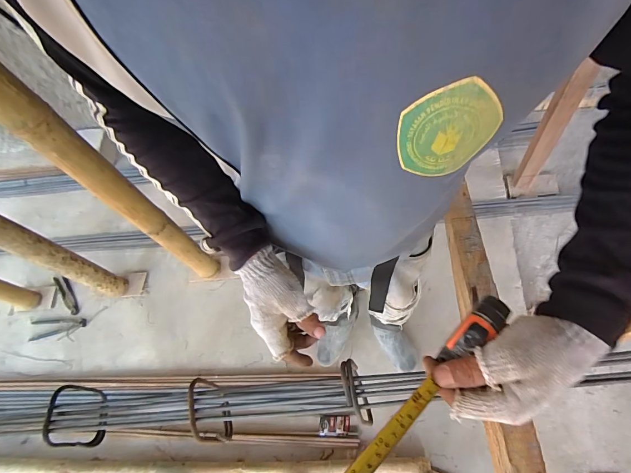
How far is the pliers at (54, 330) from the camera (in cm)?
145.7
